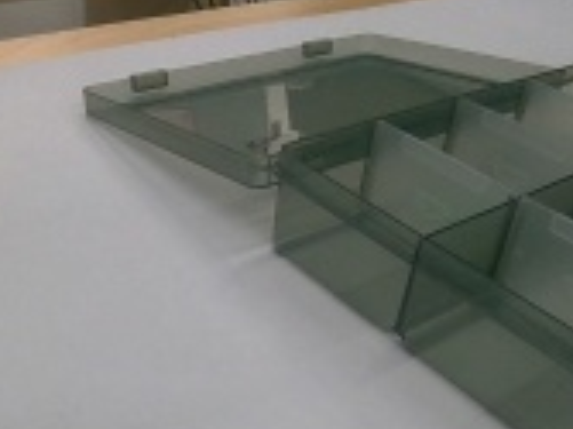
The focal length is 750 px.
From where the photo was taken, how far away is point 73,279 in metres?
0.246

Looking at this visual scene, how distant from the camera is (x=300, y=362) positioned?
0.227 metres

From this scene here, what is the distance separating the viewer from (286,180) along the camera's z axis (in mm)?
255

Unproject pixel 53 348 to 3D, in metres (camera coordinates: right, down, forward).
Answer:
(-0.071, 0.040, 0.216)

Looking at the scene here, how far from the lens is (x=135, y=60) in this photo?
0.426 m

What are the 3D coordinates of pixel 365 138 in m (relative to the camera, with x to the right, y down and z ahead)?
(0.028, -0.027, 0.285)

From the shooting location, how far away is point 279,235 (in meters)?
0.272

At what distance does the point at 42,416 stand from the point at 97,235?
9.2cm

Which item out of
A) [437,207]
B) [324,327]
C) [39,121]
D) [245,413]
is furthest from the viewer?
[39,121]

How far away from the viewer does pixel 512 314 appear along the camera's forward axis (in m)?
0.200

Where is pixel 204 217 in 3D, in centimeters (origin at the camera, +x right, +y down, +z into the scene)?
(-3.3, 0.2, 29.1)

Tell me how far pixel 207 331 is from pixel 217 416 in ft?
0.122

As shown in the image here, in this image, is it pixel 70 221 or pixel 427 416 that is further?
pixel 70 221

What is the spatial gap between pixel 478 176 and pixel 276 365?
0.095 metres

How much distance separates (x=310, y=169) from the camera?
0.815ft

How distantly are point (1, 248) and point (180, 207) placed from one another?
0.072 metres

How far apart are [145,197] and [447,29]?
0.316 m

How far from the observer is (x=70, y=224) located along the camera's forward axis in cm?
27.4

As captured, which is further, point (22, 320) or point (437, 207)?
point (437, 207)

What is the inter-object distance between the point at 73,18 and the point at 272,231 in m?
1.330

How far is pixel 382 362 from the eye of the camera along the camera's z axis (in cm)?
23.3

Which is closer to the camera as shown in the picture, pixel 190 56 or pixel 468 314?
pixel 468 314

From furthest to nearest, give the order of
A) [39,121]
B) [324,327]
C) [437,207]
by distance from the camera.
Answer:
[39,121], [437,207], [324,327]
